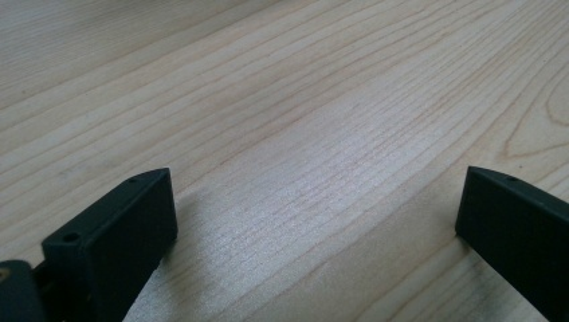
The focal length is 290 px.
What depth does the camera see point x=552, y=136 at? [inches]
Somewhere near 5.3 inches.
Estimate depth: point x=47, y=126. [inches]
Around 5.6 inches.
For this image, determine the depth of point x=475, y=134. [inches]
The depth is 5.3 inches.
